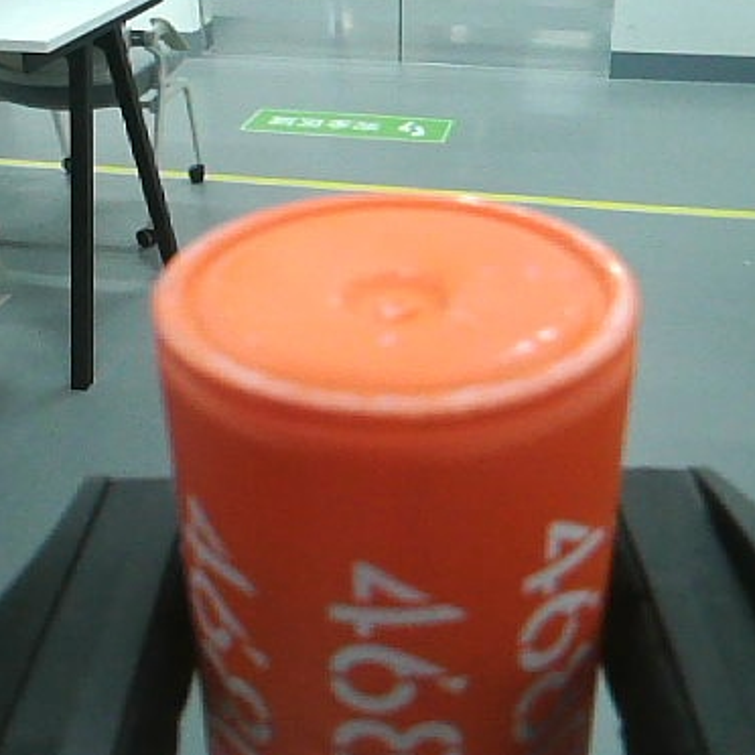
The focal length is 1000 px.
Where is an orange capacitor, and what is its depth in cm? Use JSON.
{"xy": [396, 479], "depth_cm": 7.2}
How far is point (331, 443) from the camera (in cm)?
7.2
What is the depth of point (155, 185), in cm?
236.1
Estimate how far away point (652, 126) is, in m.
3.57
